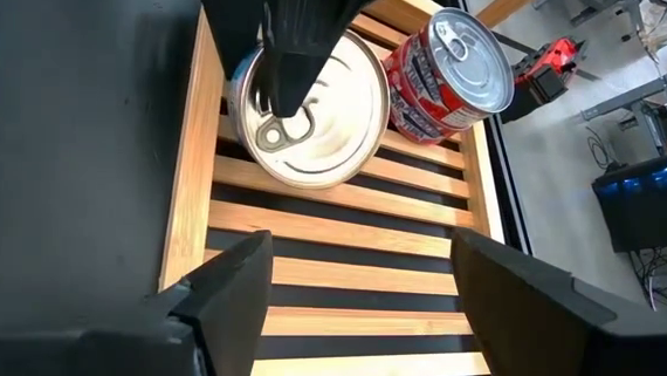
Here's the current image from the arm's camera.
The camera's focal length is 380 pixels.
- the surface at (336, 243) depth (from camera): 25.0 cm
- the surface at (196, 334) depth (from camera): 6.1 cm
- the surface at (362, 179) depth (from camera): 28.4 cm
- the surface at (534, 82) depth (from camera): 168.9 cm
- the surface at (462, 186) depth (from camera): 33.9 cm
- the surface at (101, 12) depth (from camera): 21.5 cm
